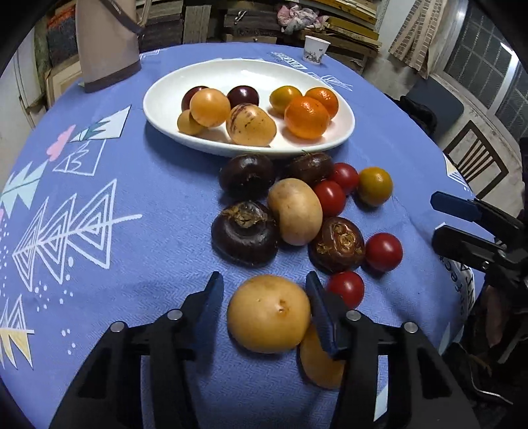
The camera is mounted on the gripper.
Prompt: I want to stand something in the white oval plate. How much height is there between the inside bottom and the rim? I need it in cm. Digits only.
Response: 3.2

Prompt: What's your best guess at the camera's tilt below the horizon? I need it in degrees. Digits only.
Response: 57

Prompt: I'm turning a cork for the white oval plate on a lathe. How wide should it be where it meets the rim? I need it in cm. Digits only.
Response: 24.8

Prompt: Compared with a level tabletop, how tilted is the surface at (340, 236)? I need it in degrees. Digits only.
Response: 3

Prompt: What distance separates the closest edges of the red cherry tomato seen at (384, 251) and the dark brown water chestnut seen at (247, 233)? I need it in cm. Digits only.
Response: 6.8

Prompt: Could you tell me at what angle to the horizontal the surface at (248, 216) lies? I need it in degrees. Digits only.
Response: 9

